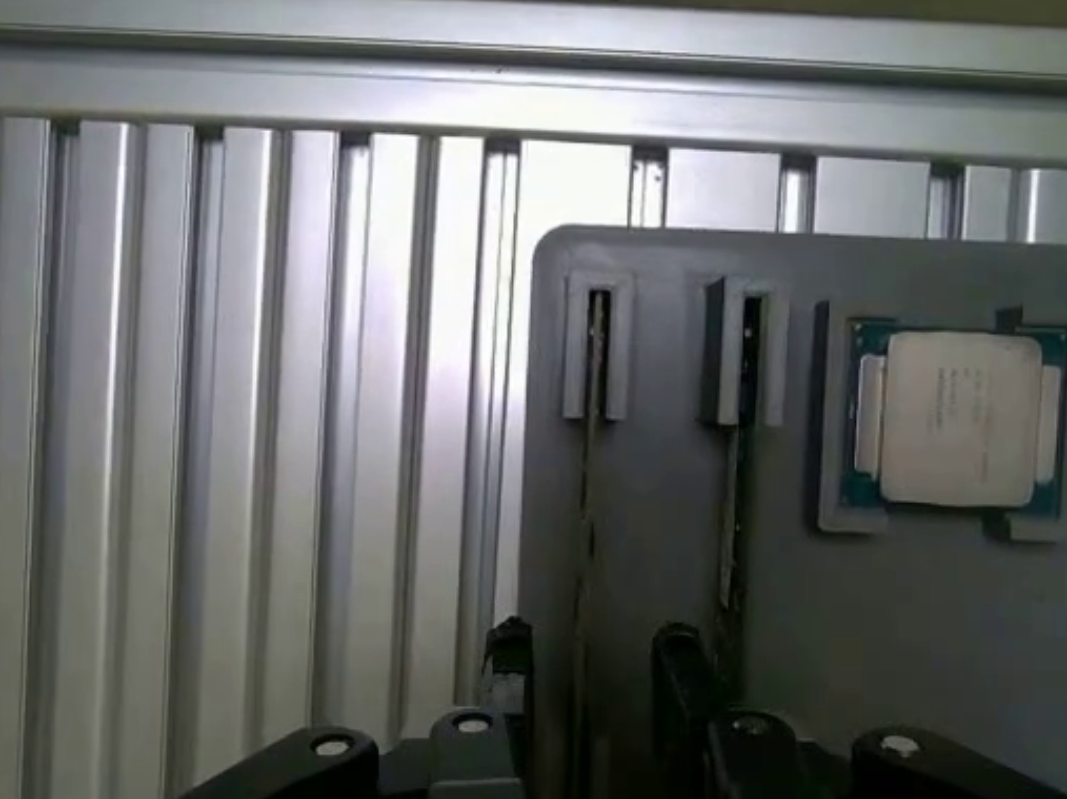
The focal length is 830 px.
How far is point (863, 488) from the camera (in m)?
0.20
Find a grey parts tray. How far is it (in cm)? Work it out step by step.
Position in the image: (1004, 642)
Edge pixels: (849, 741), (866, 241)
Size in pixels = √((866 − 849)² + (741 − 241)²) = 500 px
True size ≈ 13.0 cm
Distance from the camera = focal length × true size / size in pixels = 830 × 13.0 / 500 = 21.6 cm
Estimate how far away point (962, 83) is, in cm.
22.0
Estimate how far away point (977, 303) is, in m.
0.21
